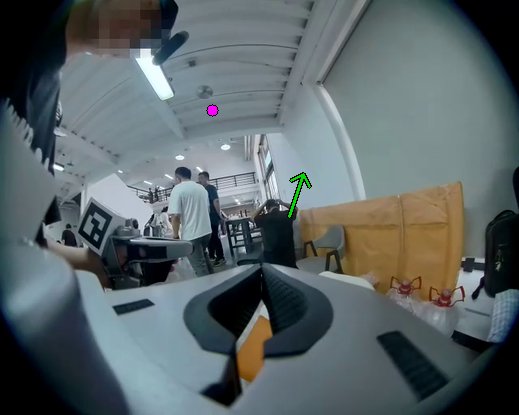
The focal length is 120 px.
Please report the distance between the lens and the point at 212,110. 1.71 m
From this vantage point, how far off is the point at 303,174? 1.91 m
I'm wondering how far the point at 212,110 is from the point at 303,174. 1.90 m
